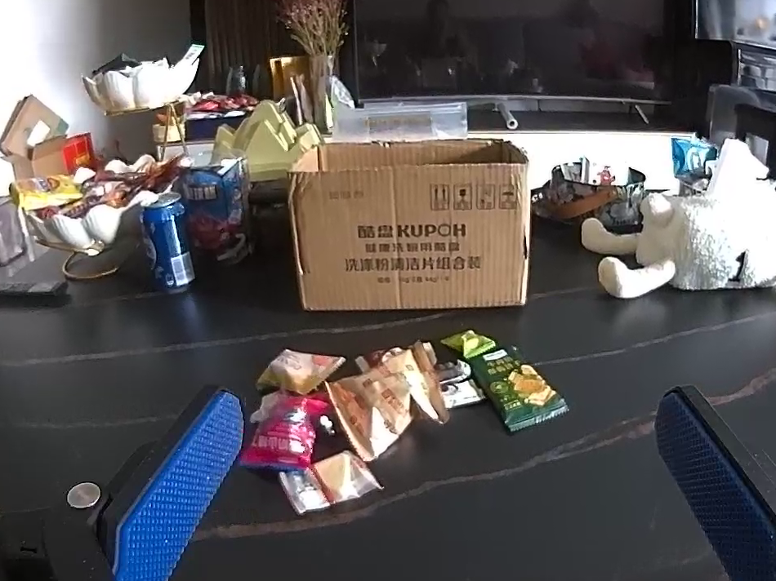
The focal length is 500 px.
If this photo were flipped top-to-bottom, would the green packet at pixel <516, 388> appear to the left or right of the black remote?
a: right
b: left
a
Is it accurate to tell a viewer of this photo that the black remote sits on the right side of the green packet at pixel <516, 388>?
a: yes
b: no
b
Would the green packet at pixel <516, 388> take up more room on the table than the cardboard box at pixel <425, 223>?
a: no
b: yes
a
